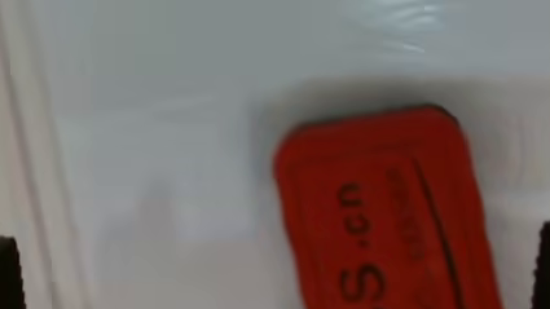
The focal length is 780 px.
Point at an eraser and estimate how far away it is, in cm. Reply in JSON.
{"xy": [395, 235], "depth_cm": 21.6}
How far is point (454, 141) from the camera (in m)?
0.21
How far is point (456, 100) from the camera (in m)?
0.23
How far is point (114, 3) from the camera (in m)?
0.23
